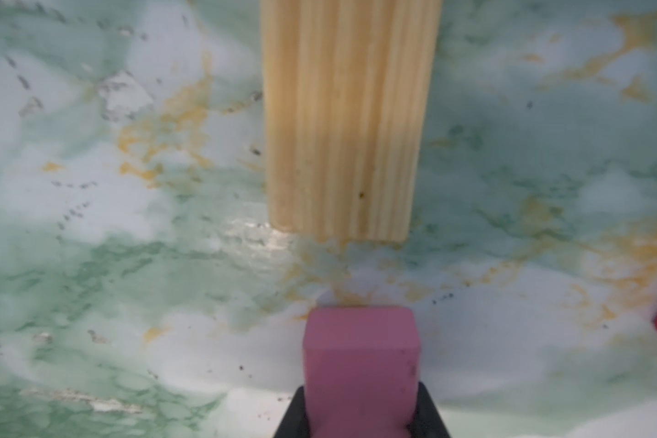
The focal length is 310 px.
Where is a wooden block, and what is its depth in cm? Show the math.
Position in the image: (346, 102)
Edges: (264, 100), (426, 100)
Span in the image = 426 − 264 = 162 px
Real span ≈ 2.9 cm
Distance from the camera = focal length × real span / span in the image = 310 × 2.9 / 162 = 5.5 cm
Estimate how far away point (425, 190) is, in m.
0.074
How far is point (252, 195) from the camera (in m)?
0.077
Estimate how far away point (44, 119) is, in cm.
7.4
